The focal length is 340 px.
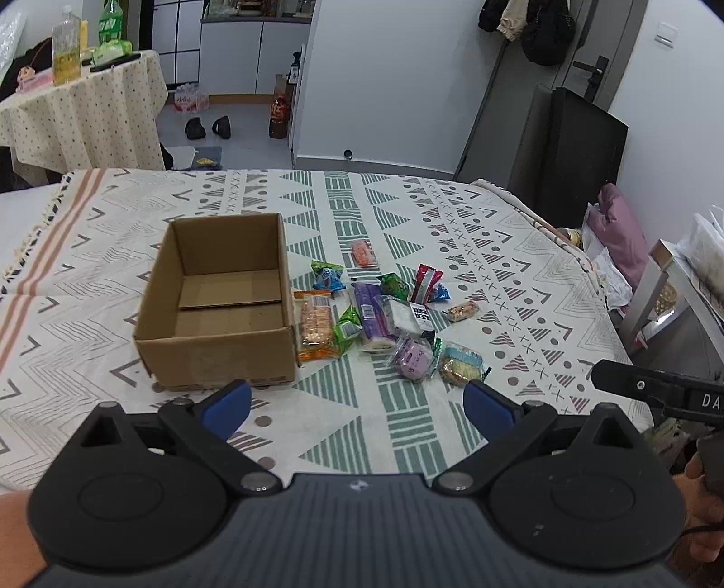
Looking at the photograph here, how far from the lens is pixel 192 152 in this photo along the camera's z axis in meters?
1.59

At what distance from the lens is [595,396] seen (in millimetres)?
403

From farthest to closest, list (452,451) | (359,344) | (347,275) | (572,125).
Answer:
(572,125) → (347,275) → (359,344) → (452,451)

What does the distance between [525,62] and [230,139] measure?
1678 mm

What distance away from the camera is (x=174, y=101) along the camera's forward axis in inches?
84.36

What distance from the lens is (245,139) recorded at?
5.856ft

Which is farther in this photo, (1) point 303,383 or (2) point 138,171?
(2) point 138,171

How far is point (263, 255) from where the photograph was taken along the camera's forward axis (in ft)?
1.48

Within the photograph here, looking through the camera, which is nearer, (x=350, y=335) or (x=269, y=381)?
(x=269, y=381)

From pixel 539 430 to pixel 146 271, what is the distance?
1.697ft

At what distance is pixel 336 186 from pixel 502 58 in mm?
1365

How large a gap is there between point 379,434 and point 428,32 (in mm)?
1636

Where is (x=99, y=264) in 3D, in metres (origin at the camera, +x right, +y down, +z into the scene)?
(-0.420, -0.061, 0.427)

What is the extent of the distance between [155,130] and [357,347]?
2.905 ft

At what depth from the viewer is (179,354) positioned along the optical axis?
27.0cm

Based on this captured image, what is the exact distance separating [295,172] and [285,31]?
2.13 m

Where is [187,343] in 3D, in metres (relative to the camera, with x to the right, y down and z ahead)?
(-0.146, 0.035, 0.262)

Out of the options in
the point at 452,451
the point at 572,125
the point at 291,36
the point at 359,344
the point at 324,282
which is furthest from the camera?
the point at 291,36

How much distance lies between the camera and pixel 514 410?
9.6 cm

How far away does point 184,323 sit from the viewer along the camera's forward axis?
38.3 centimetres

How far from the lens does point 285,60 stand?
6.719 ft

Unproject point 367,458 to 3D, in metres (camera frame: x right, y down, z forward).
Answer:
(0.011, 0.161, 0.319)

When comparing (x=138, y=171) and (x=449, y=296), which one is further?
(x=138, y=171)
